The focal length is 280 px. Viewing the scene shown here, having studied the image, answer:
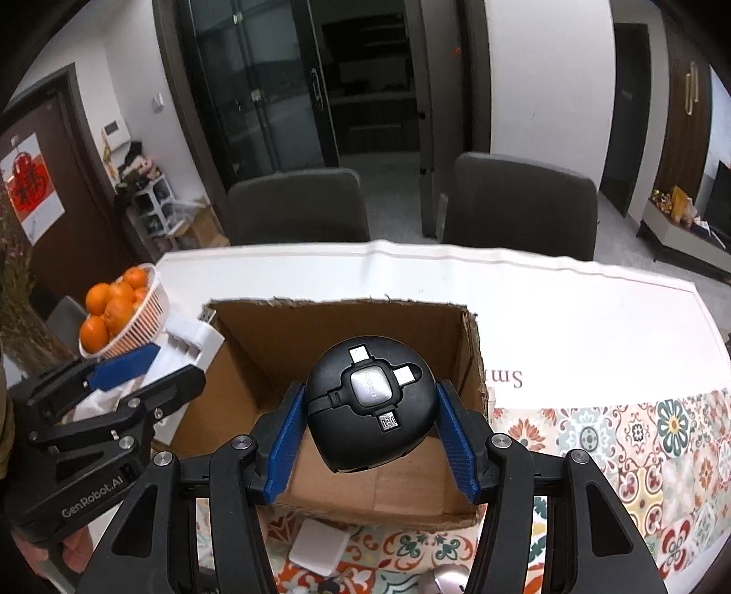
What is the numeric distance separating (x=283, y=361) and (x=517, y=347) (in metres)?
0.284

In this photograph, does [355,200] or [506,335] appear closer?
[506,335]

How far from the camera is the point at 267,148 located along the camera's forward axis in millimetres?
1247

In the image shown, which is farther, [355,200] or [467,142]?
[467,142]

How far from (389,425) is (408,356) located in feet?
0.095

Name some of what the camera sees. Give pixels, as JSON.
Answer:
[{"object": "mouse", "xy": [446, 583]}, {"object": "round black cable adapter", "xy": [370, 402]}]

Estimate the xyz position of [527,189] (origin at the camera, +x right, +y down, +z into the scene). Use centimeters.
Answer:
(34.9, -27.8, 50.9)

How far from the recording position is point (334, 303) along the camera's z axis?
0.685 ft

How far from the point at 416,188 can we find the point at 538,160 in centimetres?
129.7

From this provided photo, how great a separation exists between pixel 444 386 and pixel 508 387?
23.8 centimetres

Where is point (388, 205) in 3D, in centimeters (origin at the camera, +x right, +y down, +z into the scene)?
(13.7, -80.2, 196.6)

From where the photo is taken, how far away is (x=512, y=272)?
1.363ft

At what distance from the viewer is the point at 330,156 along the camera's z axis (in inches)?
48.67

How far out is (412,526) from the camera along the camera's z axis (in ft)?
0.354

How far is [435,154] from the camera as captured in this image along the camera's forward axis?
125.9cm

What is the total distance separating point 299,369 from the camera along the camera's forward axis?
0.292 metres

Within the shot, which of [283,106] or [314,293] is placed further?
[283,106]

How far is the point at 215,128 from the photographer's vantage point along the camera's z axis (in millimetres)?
1135
